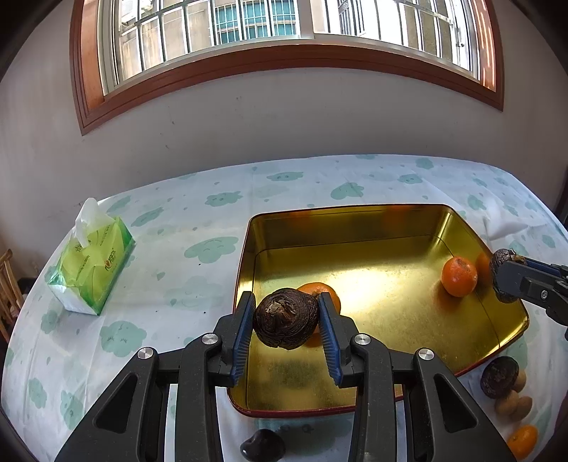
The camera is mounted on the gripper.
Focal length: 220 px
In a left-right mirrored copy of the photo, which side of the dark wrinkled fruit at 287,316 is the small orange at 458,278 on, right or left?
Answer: left
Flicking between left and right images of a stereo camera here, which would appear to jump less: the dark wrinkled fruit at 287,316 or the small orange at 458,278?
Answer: the small orange
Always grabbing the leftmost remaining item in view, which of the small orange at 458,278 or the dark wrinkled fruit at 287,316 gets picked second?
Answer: the small orange
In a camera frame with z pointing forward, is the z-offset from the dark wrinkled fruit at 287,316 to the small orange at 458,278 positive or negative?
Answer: positive
